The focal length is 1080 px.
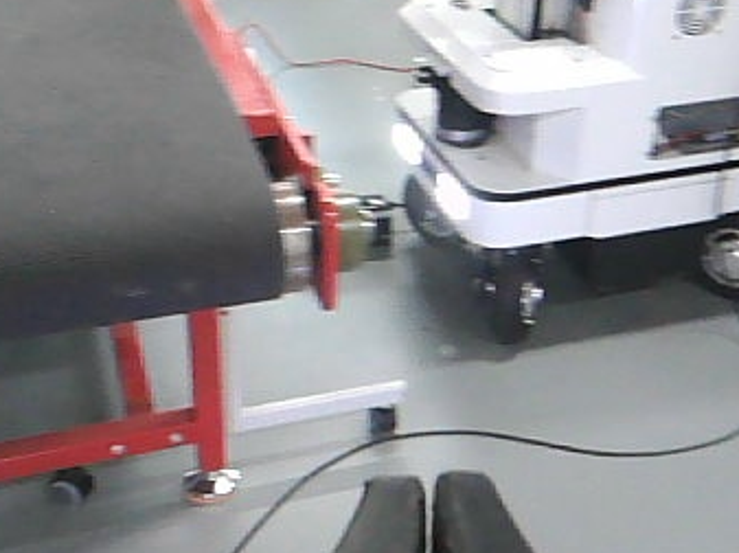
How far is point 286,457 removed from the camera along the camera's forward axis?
1.728m

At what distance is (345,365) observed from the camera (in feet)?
6.434

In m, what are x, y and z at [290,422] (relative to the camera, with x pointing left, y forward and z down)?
(0.127, 1.754, 0.236)

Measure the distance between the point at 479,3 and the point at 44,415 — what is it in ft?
3.513

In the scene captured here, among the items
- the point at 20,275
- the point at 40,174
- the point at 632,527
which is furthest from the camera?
the point at 632,527

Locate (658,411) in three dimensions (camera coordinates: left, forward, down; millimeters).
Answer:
(-496, 1838, 232)

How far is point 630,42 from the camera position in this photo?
5.714ft

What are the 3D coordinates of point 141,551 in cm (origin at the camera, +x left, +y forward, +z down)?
(32.1, 155.2, 39.0)

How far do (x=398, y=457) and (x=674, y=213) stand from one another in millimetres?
680

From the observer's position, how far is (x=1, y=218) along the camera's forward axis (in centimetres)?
75.9

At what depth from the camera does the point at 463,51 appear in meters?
1.828

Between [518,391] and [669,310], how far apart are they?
1.414ft

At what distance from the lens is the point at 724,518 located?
1.610 metres

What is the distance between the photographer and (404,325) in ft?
6.814

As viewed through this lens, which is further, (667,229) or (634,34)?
(667,229)

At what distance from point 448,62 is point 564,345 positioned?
1.876 feet

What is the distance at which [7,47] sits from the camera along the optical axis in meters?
1.031

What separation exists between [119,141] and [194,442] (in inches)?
32.18

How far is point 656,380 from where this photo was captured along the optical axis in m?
1.920

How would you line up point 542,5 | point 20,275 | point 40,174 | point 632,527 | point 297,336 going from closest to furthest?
point 20,275 → point 40,174 → point 632,527 → point 542,5 → point 297,336

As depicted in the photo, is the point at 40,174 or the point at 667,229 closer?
the point at 40,174

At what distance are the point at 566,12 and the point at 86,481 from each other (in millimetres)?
1093
